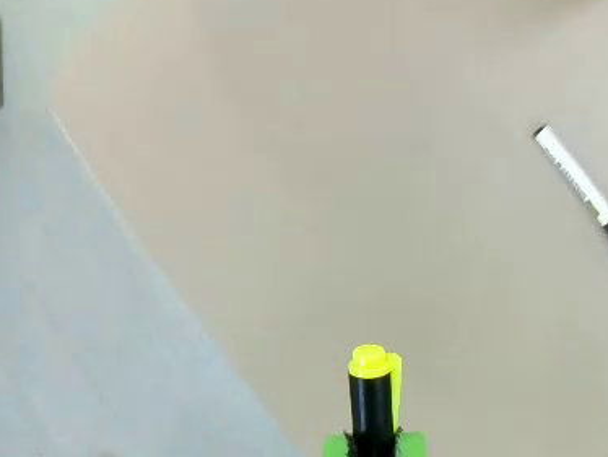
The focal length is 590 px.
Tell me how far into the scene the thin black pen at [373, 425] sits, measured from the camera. 13.1 centimeters
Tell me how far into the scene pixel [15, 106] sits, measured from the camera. 155.2 centimeters
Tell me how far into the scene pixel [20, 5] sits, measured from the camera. 152.0 centimeters
